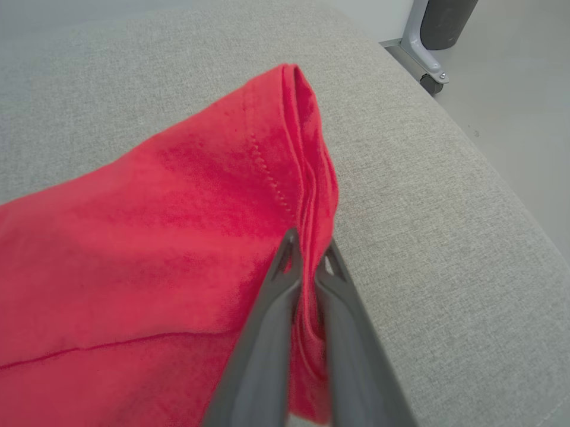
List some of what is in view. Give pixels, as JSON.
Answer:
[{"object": "red cloth", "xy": [124, 238]}]

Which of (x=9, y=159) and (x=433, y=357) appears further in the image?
(x=9, y=159)

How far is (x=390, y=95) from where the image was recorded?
25.3cm

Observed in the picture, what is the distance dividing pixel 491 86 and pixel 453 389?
3.360 feet

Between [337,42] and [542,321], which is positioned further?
[337,42]

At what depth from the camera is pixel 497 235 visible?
18.8 cm

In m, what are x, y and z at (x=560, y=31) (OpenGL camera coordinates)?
(1.073, 0.711, -1.038)

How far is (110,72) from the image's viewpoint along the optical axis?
243mm

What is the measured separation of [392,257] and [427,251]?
2.4cm

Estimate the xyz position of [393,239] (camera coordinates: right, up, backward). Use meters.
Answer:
(0.067, -0.016, -0.180)

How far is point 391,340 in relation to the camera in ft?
0.503

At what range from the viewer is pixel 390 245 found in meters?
0.178

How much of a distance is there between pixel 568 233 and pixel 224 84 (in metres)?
0.782

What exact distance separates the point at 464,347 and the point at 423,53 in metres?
0.900

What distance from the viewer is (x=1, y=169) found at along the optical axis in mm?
189

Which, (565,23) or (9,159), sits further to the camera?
(565,23)

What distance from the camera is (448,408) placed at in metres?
0.140

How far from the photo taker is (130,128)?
21.0 cm
